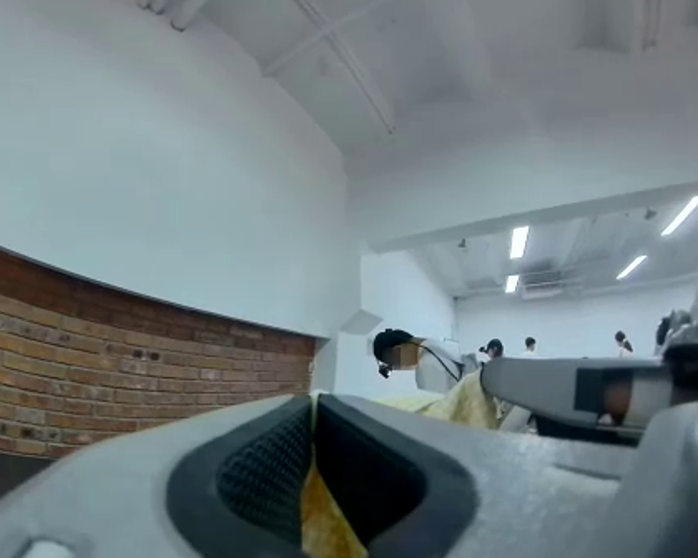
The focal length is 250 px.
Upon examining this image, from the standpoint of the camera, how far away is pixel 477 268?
15.733 feet

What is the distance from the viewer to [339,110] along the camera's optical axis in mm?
1772

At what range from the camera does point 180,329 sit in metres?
0.942

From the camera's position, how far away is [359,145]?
2127 millimetres

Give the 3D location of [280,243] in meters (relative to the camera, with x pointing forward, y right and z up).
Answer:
(1.364, -0.386, 0.203)

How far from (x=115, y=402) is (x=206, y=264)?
2.233 feet

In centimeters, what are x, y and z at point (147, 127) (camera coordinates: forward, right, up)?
(73.0, -80.2, 63.1)

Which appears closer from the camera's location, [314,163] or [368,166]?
[314,163]

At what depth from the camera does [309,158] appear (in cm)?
171.4

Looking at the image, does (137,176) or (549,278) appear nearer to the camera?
(137,176)

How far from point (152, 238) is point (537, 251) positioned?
5715mm

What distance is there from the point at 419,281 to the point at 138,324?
11.439 ft

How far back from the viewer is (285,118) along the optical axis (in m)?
1.516

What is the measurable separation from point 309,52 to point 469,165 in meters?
1.323

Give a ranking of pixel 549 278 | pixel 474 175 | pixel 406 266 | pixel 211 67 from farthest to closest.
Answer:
pixel 549 278
pixel 406 266
pixel 474 175
pixel 211 67

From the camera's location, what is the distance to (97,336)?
640 millimetres

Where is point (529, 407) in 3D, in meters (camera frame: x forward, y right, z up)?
(0.113, 0.098, -0.068)

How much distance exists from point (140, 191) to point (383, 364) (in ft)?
4.632

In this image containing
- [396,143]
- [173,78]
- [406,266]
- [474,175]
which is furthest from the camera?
[406,266]

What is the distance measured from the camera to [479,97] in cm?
167.2

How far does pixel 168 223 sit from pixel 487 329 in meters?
6.677

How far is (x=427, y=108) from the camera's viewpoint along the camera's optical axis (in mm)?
1879

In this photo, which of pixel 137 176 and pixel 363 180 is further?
pixel 363 180
